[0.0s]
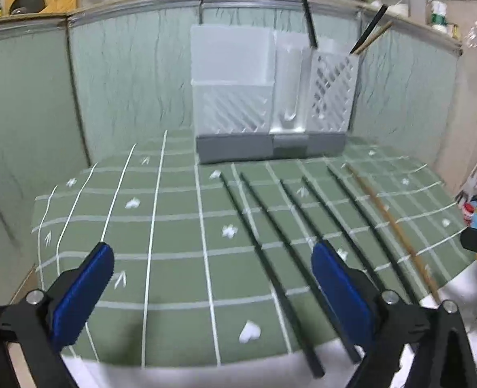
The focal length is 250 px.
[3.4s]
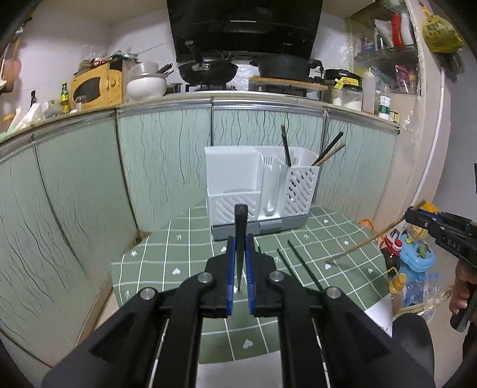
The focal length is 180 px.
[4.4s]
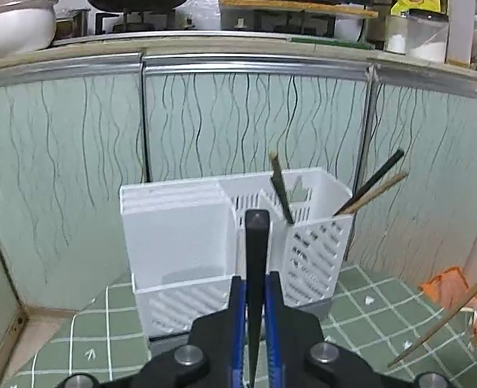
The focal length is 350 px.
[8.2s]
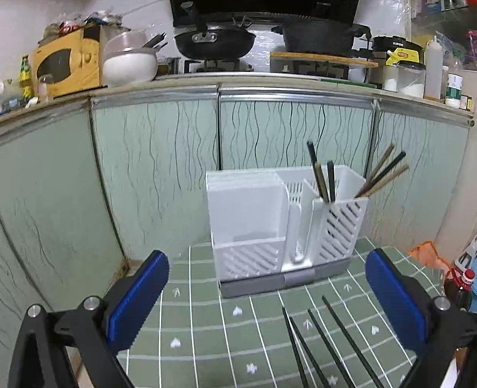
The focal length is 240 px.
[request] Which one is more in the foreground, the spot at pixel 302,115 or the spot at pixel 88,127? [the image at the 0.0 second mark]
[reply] The spot at pixel 302,115
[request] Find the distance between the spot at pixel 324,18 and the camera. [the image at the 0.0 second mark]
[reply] 0.525 m
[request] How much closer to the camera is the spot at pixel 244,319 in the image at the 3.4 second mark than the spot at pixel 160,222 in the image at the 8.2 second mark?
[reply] 0.594 m
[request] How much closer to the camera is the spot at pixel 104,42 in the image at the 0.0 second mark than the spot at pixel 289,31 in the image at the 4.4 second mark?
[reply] 0.326 m
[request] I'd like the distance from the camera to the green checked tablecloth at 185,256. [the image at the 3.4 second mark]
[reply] 0.342 m
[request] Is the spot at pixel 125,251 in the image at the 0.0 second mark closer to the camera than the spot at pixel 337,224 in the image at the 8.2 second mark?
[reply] Yep
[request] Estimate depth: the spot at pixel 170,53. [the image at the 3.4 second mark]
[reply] 0.937 m
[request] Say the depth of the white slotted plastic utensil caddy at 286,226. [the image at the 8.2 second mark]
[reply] 0.327 m
